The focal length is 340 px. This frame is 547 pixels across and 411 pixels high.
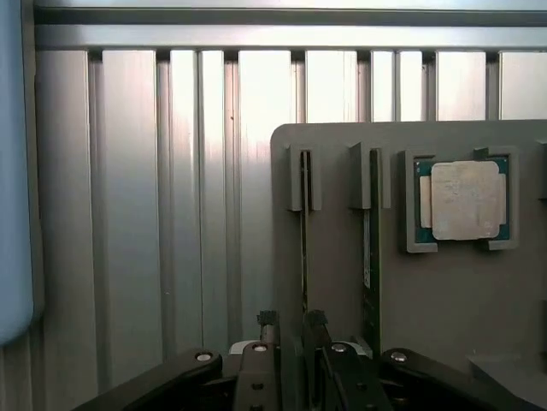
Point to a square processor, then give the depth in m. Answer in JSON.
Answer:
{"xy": [466, 201], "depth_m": 0.183}

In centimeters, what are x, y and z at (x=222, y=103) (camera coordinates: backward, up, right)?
(-19.9, 6.3, -3.0)

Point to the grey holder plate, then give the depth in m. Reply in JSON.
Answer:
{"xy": [342, 138], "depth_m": 0.195}

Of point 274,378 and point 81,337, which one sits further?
point 81,337

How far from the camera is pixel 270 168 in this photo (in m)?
0.199

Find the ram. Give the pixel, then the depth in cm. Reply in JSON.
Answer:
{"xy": [305, 248], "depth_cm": 17.9}

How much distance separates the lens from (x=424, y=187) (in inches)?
7.25

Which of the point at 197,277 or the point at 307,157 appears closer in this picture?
the point at 307,157

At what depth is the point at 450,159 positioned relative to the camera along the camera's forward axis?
0.642 ft

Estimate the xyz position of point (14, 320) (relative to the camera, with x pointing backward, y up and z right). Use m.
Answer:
(-0.163, -0.054, -0.126)

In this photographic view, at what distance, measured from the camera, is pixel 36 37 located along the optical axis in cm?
19.3

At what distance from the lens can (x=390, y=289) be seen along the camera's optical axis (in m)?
0.196

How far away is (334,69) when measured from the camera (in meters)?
0.200

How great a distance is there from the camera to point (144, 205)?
197 millimetres

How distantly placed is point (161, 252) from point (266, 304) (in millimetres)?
69

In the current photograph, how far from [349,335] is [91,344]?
153 mm

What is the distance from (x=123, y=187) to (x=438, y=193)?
7.05 inches

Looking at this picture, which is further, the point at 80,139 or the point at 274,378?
the point at 80,139

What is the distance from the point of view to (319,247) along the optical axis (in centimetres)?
19.5
